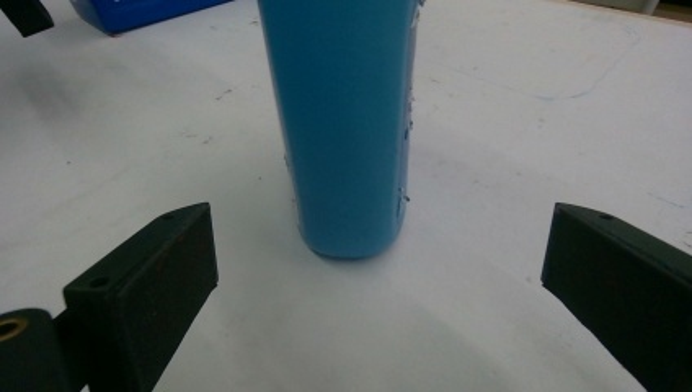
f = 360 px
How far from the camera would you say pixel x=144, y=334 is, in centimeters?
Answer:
Roughly 6.3 centimeters from the viewpoint.
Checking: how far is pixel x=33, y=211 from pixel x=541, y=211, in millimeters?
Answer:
Somewhere around 256 millimeters.
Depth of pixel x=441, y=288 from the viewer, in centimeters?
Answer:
Somewhere near 14.0 centimeters.
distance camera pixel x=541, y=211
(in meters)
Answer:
Roughly 0.166 meters from the viewpoint.
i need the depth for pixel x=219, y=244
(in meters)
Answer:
About 0.162 meters from the camera.
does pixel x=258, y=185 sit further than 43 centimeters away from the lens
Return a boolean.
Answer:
False
